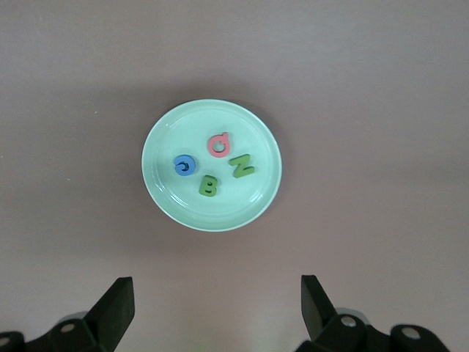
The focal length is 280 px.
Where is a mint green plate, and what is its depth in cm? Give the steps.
Position in the image: (183, 132)
Edges: (142, 165), (281, 165)
Size in the image = 281 - 142 = 139 px
True size ≈ 19.6 cm
Distance from the camera = focal length × true size / size in the image = 280 × 19.6 / 139 = 39.5 cm
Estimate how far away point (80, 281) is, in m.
0.514
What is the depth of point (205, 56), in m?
0.374
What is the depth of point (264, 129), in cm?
38.6
